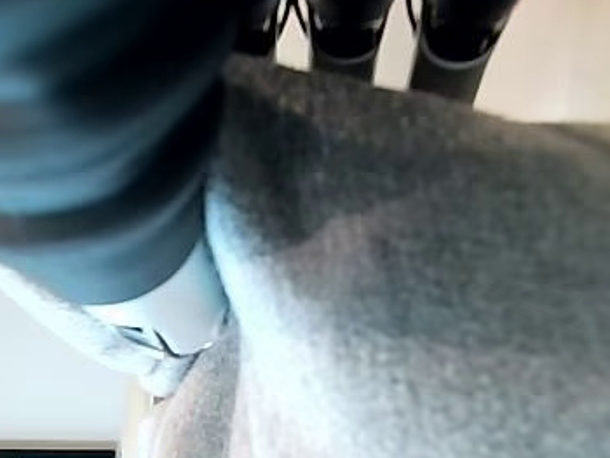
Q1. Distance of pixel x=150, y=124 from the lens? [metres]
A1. 0.063 m

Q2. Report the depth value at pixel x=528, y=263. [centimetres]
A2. 8.9 cm

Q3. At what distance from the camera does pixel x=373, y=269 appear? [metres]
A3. 0.090 m

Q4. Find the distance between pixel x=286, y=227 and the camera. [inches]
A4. 3.6 in

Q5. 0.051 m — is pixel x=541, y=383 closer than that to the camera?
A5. Nope

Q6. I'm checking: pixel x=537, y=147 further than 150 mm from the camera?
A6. Nope

